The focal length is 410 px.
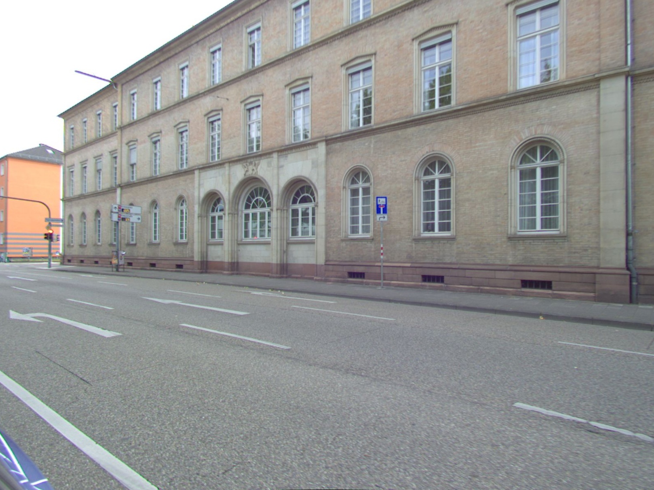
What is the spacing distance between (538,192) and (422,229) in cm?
387

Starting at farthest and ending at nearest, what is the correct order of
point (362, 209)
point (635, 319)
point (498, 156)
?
1. point (362, 209)
2. point (498, 156)
3. point (635, 319)

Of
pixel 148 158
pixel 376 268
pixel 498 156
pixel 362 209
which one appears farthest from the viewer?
pixel 148 158

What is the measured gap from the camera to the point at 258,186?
2042 centimetres

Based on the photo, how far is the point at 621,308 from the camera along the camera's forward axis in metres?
9.78

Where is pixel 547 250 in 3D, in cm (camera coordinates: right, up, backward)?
(633, -15, -1166)

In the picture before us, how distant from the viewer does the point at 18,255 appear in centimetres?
4912

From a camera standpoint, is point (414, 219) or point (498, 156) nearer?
point (498, 156)

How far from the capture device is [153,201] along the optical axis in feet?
87.3

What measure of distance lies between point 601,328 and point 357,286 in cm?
863

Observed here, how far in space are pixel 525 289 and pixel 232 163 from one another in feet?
49.7

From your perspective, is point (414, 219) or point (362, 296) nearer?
point (362, 296)

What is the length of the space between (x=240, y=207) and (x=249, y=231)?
1.38 metres

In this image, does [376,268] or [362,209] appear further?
[362,209]

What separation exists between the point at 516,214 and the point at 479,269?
1966 millimetres

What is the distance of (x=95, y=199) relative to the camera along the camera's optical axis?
109 feet

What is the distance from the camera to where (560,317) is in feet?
29.6

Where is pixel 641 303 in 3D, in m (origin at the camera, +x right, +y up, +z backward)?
(8.04, -1.44, -10.38)

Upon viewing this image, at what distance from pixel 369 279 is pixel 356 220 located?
261 cm

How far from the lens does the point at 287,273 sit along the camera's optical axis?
18.9 m

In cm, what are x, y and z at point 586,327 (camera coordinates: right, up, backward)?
(512, -158, -802)

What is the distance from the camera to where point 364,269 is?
15639 millimetres

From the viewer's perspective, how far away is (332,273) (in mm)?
16685
